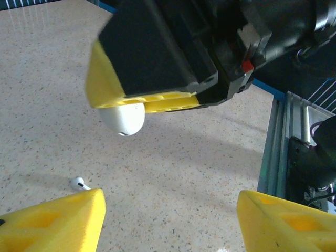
The additional distance from the camera to the point at 8,69, beyond the point at 159,86, is 283mm.
The additional distance from the camera to the point at 155,138, beyond the point at 29,178, is 100mm.
The additional distance from the camera to the point at 13,58, beyond the lone earbud near 78,182, is 140mm.
The additional distance from the camera to the point at 285,169, beyond the point at 181,38, is 299mm.
The real-world distance between the point at 181,38 and the point at 285,169 is approximately 394mm.
The real-world distance between the point at 29,178 and the lone earbud near 78,182 is approximately 64mm.
